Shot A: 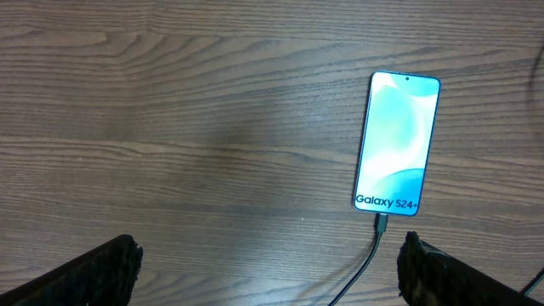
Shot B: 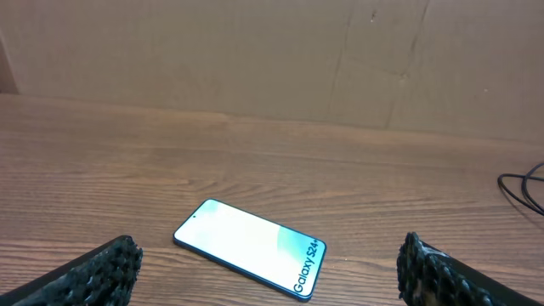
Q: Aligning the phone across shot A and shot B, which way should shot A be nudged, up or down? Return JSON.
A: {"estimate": "down"}
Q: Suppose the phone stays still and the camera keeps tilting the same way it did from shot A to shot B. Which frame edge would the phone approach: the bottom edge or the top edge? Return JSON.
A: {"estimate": "the bottom edge"}
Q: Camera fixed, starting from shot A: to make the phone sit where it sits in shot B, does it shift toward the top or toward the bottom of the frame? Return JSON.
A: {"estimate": "toward the bottom"}
